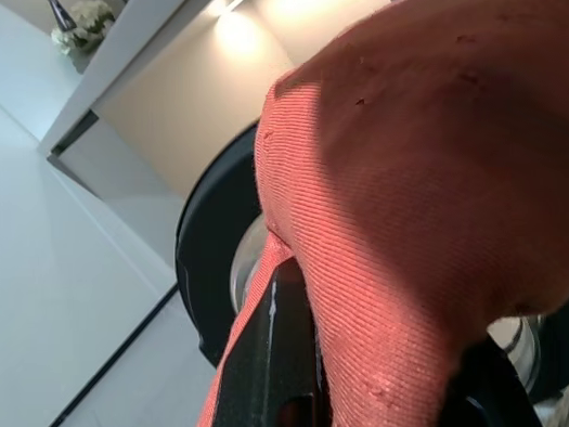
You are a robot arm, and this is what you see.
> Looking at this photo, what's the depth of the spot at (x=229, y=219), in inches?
14.5 in
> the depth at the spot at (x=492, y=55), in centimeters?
8.4 cm
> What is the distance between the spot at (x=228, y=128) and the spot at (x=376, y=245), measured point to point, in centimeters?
100.6 cm
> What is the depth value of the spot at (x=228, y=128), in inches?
41.2 in
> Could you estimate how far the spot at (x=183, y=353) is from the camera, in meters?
1.429 m
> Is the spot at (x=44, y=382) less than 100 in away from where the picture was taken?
Yes
